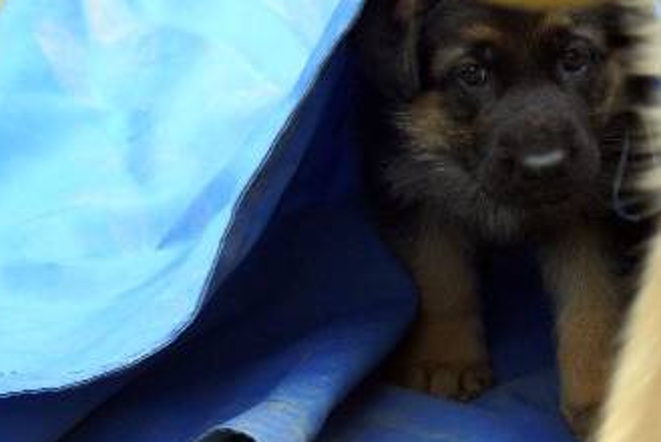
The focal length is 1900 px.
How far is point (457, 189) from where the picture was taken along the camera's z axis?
392 cm

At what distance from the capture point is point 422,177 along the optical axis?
396 centimetres

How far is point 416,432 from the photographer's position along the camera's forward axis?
368 cm

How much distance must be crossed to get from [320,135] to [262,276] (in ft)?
1.44

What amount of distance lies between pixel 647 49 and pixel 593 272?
1.57m

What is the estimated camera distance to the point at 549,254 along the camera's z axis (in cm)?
389

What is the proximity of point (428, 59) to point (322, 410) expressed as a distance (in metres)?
0.86

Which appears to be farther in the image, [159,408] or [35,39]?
[35,39]

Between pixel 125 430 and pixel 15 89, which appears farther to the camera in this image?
pixel 15 89

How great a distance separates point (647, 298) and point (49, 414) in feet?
5.85

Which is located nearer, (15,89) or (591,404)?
(591,404)

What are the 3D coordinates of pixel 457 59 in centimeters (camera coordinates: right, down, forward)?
(26, -33, 392)

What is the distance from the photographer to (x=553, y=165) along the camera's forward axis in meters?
3.68

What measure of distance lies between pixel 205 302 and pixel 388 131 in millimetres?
795

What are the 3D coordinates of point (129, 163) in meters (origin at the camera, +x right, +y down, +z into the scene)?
(-0.44, -0.13, 4.23)

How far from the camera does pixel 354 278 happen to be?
4068 millimetres

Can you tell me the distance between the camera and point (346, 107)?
14.3ft

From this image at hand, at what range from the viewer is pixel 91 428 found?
365 cm

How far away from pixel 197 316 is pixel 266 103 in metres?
0.72

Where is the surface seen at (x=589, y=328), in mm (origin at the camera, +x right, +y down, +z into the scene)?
(504, 209, 3665)

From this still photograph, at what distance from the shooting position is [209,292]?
11.2 ft
